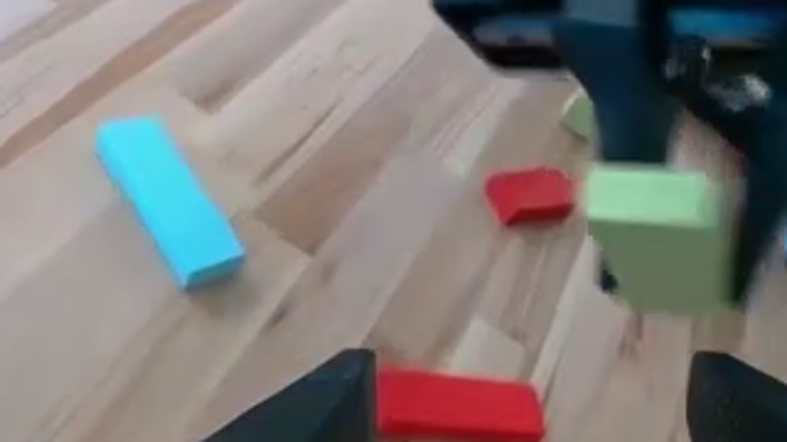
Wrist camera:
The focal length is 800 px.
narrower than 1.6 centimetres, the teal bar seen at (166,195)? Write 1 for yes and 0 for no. 0
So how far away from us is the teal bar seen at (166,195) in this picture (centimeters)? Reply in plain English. The z-distance from the camera to the teal bar seen at (166,195) is 36.9 centimetres.
